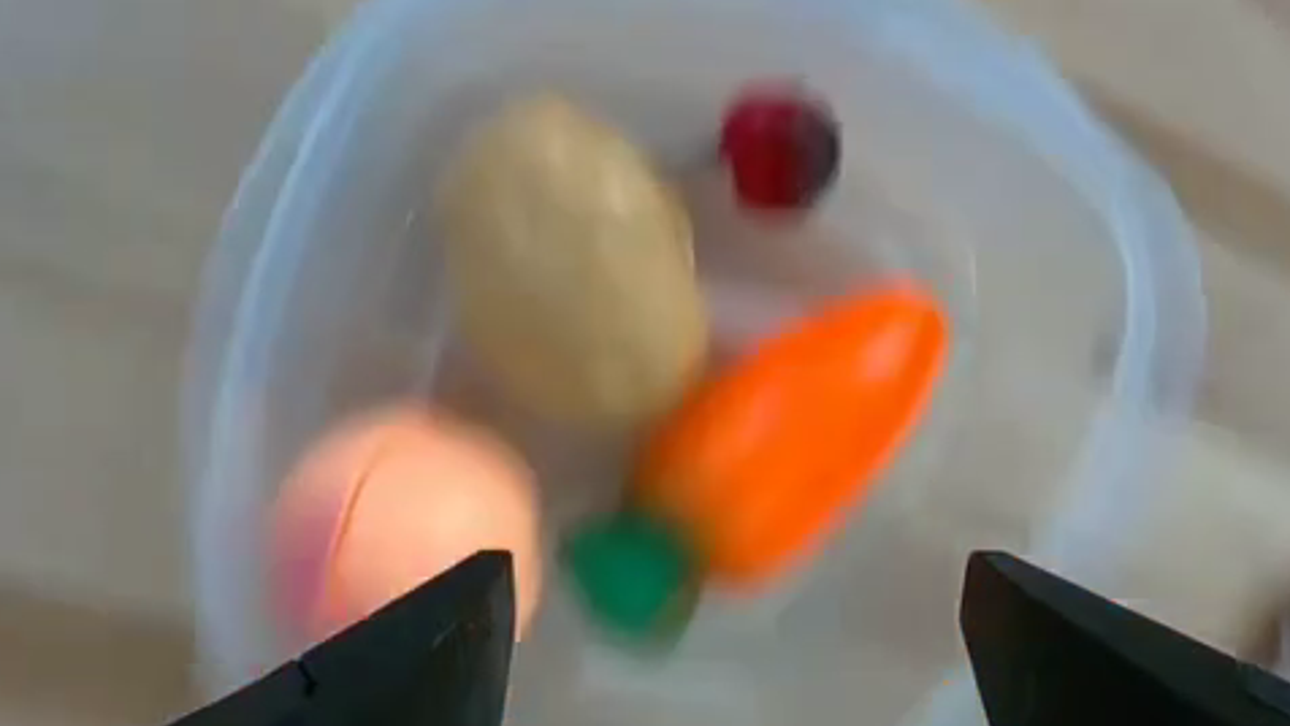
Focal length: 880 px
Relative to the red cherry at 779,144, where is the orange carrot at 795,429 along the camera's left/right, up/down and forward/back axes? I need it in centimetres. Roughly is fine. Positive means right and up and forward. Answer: 0, -5, 0
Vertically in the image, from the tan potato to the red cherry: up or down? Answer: up
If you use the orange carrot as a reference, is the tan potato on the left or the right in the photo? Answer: left
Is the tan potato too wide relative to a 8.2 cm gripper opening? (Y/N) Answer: N.
